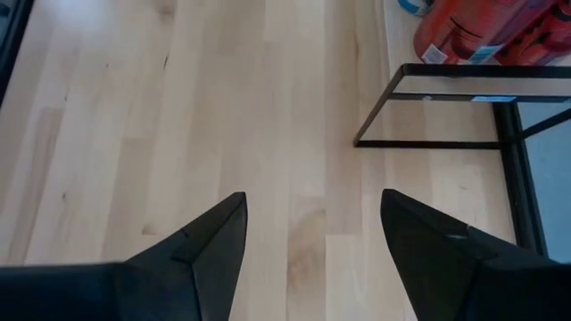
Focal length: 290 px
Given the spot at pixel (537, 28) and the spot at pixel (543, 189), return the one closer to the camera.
the spot at pixel (537, 28)
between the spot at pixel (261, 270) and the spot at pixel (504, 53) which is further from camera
the spot at pixel (261, 270)
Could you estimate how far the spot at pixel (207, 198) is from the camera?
~38.3 cm
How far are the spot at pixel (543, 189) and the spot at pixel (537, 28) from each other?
~24.7 cm
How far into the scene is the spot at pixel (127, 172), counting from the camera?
~39.3 cm
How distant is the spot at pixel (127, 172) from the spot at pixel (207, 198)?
~11.7 cm
